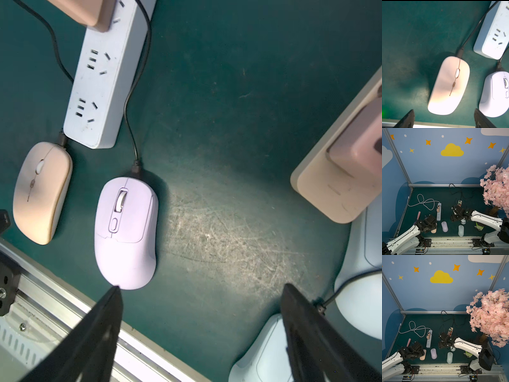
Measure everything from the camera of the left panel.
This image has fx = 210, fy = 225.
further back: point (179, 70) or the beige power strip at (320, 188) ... point (179, 70)
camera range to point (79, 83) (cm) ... 19.9
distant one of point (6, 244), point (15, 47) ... point (6, 244)
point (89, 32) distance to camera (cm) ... 18.8
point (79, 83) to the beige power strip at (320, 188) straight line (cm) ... 22.4
